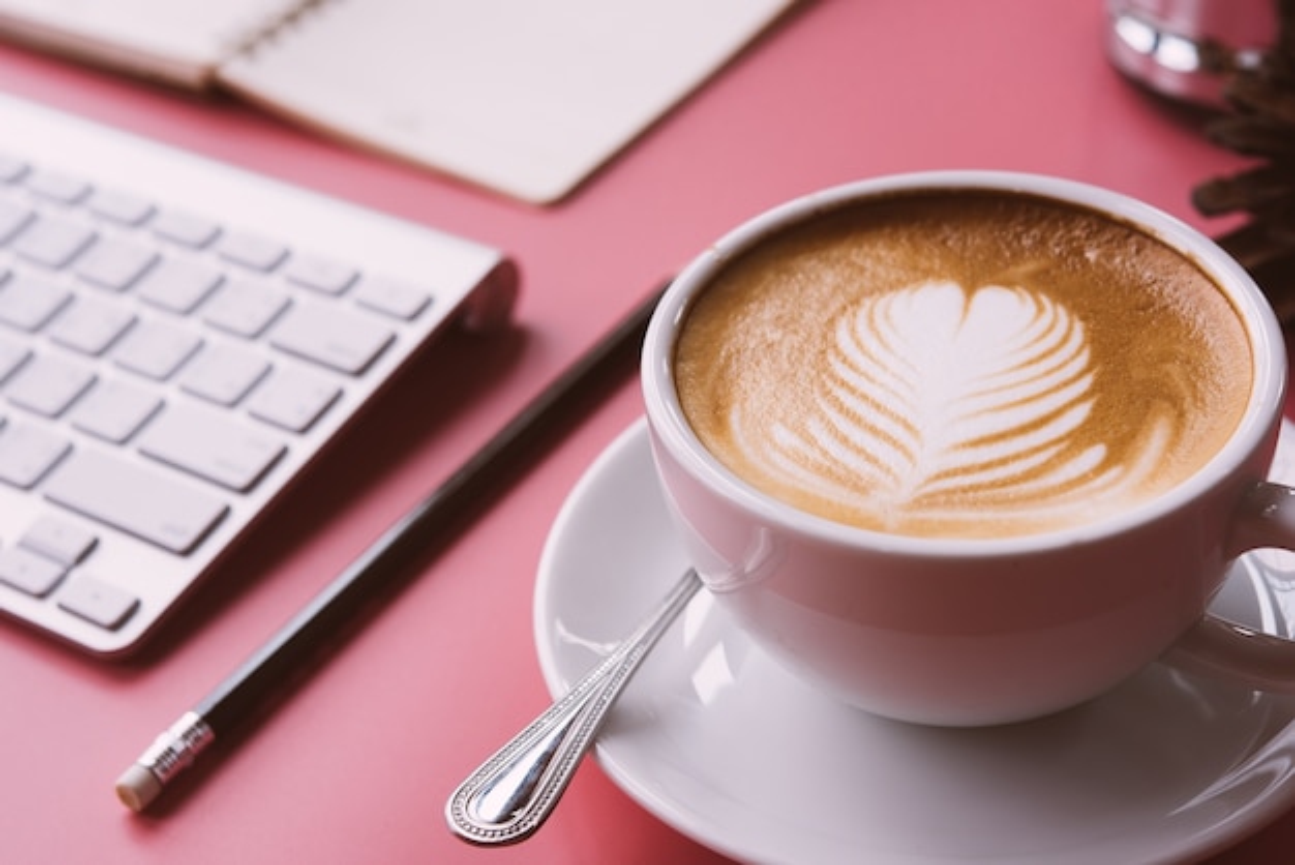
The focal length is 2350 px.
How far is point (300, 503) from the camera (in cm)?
44.4
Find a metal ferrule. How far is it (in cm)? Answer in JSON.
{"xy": [176, 748], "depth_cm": 39.1}
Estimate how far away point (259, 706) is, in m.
0.406
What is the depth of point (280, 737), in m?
0.401
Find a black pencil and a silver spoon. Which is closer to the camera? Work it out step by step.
Black pencil: pixel (369, 574), depth ~ 42.1 cm
Silver spoon: pixel (553, 741), depth ~ 36.5 cm
Comparison: 36.5 < 42.1
Closer: silver spoon
